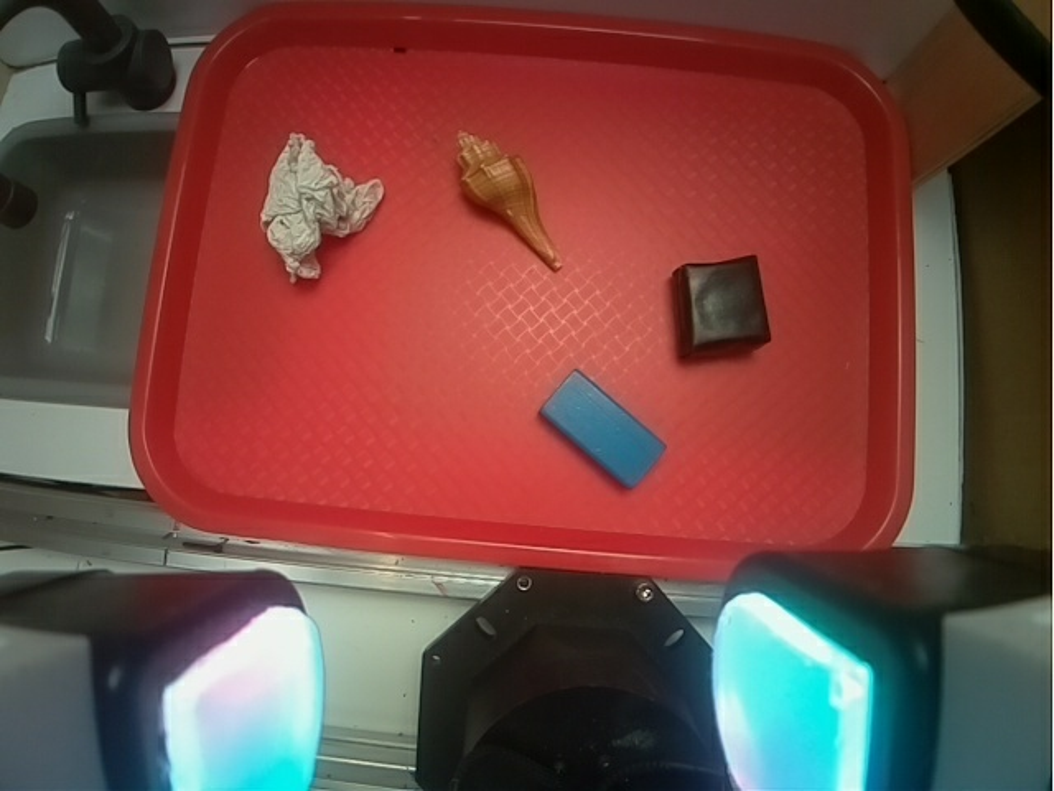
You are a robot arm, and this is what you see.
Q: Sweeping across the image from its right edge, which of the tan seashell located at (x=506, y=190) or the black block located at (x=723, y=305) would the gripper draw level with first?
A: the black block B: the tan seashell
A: A
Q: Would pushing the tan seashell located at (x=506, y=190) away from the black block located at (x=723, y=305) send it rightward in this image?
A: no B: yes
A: A
